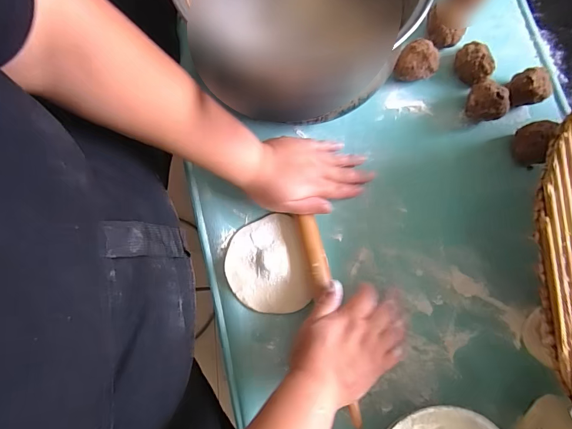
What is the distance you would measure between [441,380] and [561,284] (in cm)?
17.5

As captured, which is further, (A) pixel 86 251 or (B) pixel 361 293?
(B) pixel 361 293

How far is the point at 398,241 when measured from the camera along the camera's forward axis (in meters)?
0.437

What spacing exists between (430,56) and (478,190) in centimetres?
17.3

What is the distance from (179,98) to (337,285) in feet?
0.771

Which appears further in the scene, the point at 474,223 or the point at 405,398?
the point at 474,223

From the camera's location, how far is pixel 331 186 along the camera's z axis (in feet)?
1.372

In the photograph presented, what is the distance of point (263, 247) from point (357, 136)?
0.183 meters

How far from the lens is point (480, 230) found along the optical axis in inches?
17.25

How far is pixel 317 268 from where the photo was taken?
0.397 metres

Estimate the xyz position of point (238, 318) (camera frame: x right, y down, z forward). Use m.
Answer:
(-0.055, 0.121, 0.422)

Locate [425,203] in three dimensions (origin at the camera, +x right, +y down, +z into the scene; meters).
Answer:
(0.172, -0.014, 0.447)

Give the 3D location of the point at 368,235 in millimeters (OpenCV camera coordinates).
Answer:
(99, 26, 437)

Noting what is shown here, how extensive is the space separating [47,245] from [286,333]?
0.902 feet

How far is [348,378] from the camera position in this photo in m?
0.345

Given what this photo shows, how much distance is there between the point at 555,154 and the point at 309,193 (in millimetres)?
229

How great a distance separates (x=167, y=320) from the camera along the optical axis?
0.312m

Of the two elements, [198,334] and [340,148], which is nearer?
[340,148]

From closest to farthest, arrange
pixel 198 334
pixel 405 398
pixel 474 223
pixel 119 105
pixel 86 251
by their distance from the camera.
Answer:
pixel 86 251 → pixel 119 105 → pixel 405 398 → pixel 474 223 → pixel 198 334

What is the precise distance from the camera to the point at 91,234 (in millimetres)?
241

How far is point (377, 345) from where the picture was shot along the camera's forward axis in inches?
14.20

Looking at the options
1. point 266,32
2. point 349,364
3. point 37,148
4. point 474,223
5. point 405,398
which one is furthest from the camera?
point 266,32

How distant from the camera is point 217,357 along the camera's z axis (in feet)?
2.775
